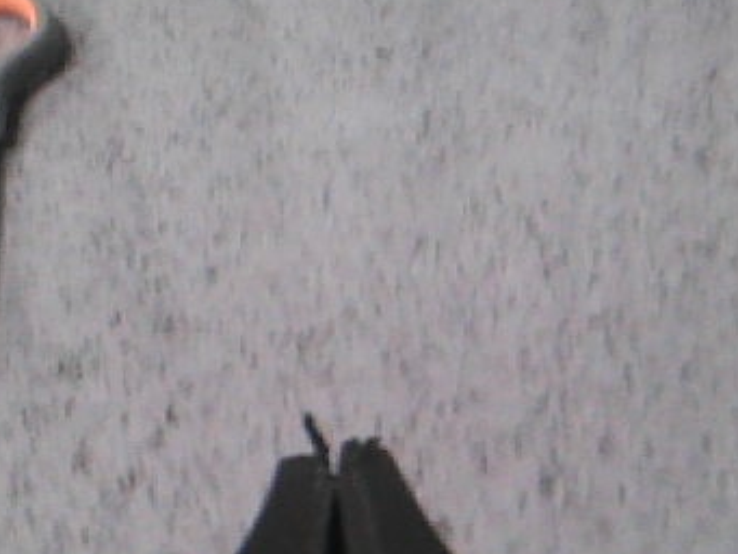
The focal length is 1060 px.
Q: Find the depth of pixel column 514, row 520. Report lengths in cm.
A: around 18.1 centimeters
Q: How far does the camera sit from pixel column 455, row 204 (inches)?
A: around 9.8 inches
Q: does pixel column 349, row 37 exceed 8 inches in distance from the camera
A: yes
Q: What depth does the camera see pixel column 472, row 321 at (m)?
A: around 0.218 meters
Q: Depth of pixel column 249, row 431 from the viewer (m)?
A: around 0.203 meters
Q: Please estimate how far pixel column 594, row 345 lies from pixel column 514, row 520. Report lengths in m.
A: around 0.044 meters
